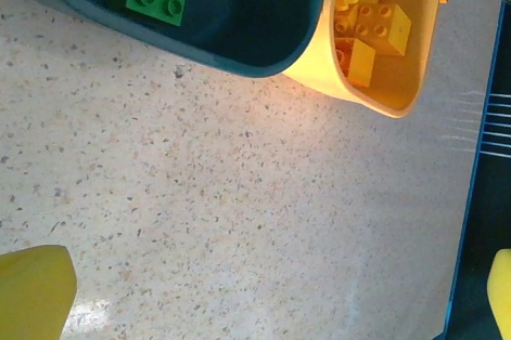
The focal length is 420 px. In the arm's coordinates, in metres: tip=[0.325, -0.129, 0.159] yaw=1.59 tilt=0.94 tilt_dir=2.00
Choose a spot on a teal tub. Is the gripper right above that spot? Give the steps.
Teal tub: at (254, 17)
Spot straight below the gripper: (21, 161)
Offset right in the image ≈ 0.120 m
Offset up in the image ≈ 0.069 m
Image right, in the arm's axes = (cos(yaw), sin(yaw)) = (cos(1.59), sin(1.59)) = (-0.019, 1.000)
Image up, in the arm's axes = (-sin(yaw), cos(yaw)) = (-1.000, -0.019)
Move = offset right × image right + offset up × image up = 0.120 × (-0.019, 1.000) + 0.069 × (-1.000, -0.019) = (-0.071, 0.119) m
Target = tip + move = (0.325, -0.129) + (-0.071, 0.119) = (0.254, -0.010) m
Distance to move = √((-0.071)² + 0.119²) = 0.139 m
Lined up (within 0.02 m)? 0.139 ≥ 0.02, so no
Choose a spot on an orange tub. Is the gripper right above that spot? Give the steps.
Orange tub: at (421, 29)
Spot straight below the gripper: (21, 161)
Offset right in the image ≈ 0.293 m
Offset up in the image ≈ 0.068 m
Image right, in the arm's axes = (cos(yaw), sin(yaw)) = (cos(1.59), sin(1.59)) = (-0.019, 1.000)
Image up, in the arm's axes = (-sin(yaw), cos(yaw)) = (-1.000, -0.019)
Move = offset right × image right + offset up × image up = 0.293 × (-0.019, 1.000) + 0.068 × (-1.000, -0.019) = (-0.074, 0.292) m
Target = tip + move = (0.325, -0.129) + (-0.074, 0.292) = (0.251, 0.163) m
Distance to move = √((-0.074)² + 0.292²) = 0.301 m
Lined up (within 0.02 m)? 0.301 ≥ 0.02, so no
